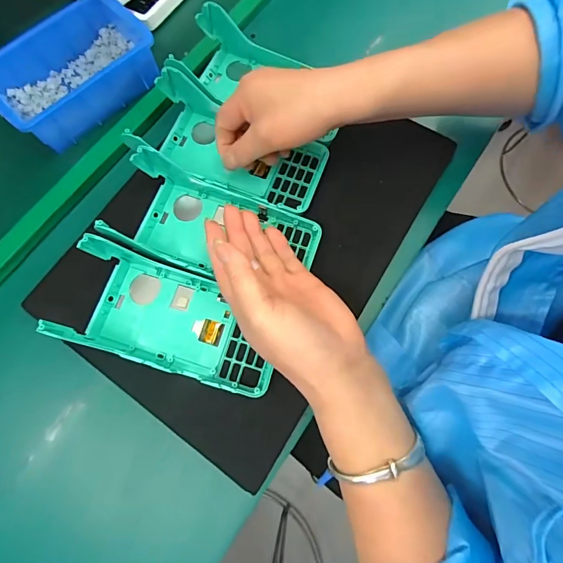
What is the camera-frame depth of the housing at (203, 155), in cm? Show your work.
Opposite edges: (156, 83), (321, 177)
Physical size across the line of sight ≈ 17.4 cm
Size in the image = √((321 - 156)² + (177 - 83)²) = 190 px
Focal length ≈ 390 px
Depth = focal length × physical size / size in the image = 390 × 17.4 / 190 = 35.7 cm
